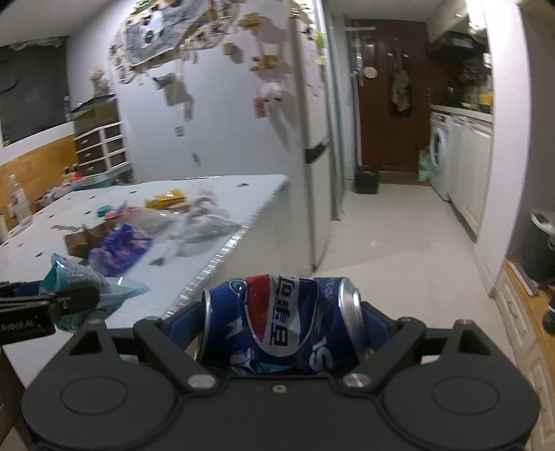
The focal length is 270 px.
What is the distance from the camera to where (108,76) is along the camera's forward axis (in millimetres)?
1299

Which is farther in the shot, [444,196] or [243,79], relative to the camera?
[444,196]

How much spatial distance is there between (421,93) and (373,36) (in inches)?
34.22

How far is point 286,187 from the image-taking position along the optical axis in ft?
2.148

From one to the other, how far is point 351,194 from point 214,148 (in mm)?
1639

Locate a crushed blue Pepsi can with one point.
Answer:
(281, 324)

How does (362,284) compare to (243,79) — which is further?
(362,284)

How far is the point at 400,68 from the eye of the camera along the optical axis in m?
2.446

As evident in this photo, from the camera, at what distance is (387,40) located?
2.337 metres

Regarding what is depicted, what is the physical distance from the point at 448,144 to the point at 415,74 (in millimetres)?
1113

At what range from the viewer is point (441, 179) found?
88.77 inches

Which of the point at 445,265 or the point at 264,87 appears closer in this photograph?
the point at 264,87

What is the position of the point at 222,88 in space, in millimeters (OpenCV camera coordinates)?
(-271, -673, 1160)

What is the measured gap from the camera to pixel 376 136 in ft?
9.476

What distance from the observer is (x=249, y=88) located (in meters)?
1.123

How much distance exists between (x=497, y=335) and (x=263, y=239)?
1.215 metres

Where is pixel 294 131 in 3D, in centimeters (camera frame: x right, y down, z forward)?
(7.4, -43.1, 116.3)

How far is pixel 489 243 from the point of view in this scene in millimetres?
1181
